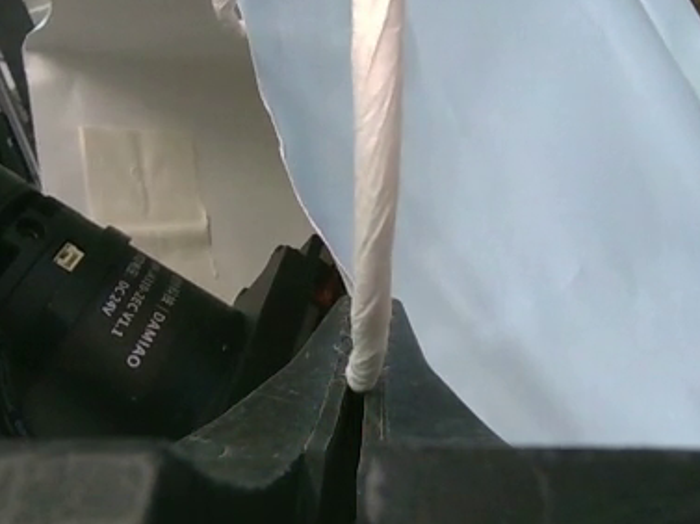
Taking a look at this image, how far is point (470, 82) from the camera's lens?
0.207 meters

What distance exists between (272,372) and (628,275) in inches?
4.56

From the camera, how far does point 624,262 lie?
0.217 metres

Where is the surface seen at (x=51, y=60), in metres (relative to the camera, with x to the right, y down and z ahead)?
(-0.099, -0.067, 0.246)

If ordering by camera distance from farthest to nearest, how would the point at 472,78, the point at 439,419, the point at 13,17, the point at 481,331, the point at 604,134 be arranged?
the point at 13,17, the point at 604,134, the point at 472,78, the point at 481,331, the point at 439,419

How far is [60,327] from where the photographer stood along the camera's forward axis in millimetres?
152

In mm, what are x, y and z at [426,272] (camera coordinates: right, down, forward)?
(19, 2, 177)

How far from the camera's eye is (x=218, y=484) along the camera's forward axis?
0.042m

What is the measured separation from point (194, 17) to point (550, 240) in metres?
0.136

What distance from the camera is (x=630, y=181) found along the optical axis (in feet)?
0.752

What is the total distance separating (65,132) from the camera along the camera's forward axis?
245mm

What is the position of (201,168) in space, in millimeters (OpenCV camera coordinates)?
(-53, -34, 263)

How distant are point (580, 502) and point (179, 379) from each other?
13.4cm

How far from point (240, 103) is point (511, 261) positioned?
0.125m

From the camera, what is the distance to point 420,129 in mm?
191

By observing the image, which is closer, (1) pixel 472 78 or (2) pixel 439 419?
(2) pixel 439 419

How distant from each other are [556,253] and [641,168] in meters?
0.055

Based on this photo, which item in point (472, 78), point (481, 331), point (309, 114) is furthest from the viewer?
point (472, 78)

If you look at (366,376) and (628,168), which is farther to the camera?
(628,168)

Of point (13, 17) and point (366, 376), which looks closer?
point (366, 376)

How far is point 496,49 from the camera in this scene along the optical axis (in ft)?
0.709

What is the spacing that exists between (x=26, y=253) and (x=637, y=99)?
19.5 centimetres

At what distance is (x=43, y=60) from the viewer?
0.245 m
